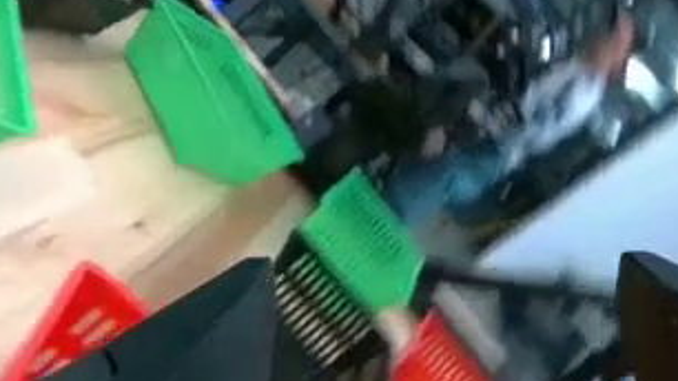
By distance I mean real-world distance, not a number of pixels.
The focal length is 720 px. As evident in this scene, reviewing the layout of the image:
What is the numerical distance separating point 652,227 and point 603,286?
2969mm

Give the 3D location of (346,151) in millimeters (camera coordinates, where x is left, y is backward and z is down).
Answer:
(-9, -760, -41)

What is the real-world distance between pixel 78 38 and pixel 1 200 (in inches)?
8.77

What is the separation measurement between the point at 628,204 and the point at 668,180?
8.81 inches

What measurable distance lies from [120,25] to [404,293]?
0.345m

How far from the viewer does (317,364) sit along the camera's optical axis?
520 mm

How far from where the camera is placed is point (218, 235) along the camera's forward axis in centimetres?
52.8

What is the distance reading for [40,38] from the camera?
1.641ft

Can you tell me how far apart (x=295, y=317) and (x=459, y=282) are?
324mm

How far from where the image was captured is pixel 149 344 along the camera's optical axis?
76mm

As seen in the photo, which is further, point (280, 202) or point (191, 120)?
point (280, 202)

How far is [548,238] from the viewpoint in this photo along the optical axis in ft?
12.083

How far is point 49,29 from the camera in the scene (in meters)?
0.509

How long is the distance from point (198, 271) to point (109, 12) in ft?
0.679

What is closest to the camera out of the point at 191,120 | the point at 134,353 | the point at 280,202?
the point at 134,353

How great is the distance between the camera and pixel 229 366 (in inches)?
3.33

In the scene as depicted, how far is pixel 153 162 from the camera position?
0.522 metres

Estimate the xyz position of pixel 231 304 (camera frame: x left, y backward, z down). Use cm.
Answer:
(1.3, -8.8, 1.4)

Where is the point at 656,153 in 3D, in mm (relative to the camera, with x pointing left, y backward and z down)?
(-1566, -3435, -179)

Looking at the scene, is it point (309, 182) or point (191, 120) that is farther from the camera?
point (309, 182)

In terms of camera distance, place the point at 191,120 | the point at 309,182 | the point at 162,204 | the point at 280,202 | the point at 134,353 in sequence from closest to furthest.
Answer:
the point at 134,353
the point at 162,204
the point at 191,120
the point at 280,202
the point at 309,182

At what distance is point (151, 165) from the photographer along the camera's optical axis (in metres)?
0.516
